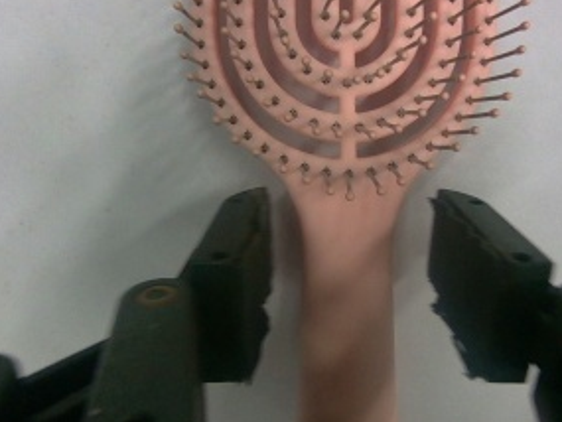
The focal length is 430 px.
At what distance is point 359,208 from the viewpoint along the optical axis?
4.05 inches

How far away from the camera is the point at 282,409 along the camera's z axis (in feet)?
0.434

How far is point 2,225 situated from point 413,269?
11.6cm

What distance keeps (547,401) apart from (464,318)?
2.1 centimetres

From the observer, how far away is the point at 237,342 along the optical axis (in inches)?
2.92

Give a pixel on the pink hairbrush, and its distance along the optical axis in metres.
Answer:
(348, 81), 0.098 metres

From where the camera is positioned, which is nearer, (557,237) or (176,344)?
(176,344)

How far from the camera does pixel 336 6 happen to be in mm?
97

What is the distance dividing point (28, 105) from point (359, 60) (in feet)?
0.285

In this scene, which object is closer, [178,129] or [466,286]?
[466,286]

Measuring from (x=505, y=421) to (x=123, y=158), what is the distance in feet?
0.456

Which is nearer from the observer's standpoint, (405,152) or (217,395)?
(405,152)

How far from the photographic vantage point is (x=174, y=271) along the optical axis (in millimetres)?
124

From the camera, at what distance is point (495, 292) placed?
71 millimetres

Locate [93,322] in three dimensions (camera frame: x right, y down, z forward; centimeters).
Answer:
(-5.4, 3.3, 12.9)

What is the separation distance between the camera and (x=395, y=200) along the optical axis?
96 mm

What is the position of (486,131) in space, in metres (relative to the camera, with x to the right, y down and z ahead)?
(0.055, -0.021, 0.111)

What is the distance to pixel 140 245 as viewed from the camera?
4.85 inches
